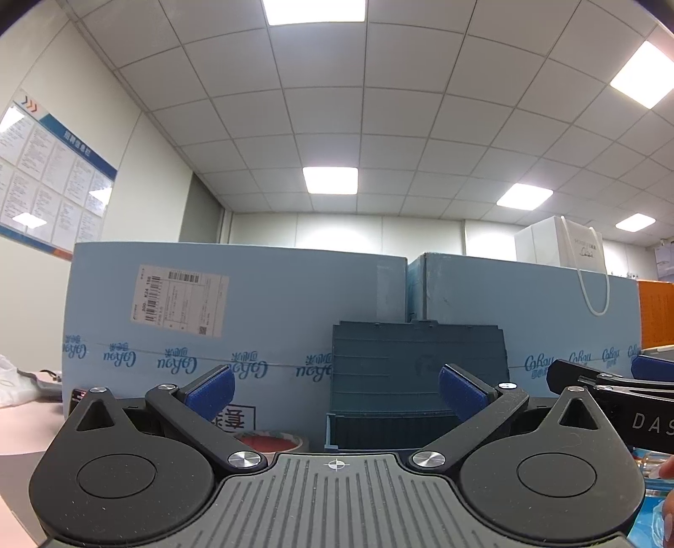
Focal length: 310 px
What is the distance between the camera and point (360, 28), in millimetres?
1388 millimetres.
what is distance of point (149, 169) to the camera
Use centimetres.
233.5 centimetres.
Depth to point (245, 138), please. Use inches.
102.6 inches.
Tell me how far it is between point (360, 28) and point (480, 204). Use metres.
2.927 metres.
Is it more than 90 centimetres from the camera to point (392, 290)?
No.
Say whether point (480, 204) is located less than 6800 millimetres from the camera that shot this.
Yes.
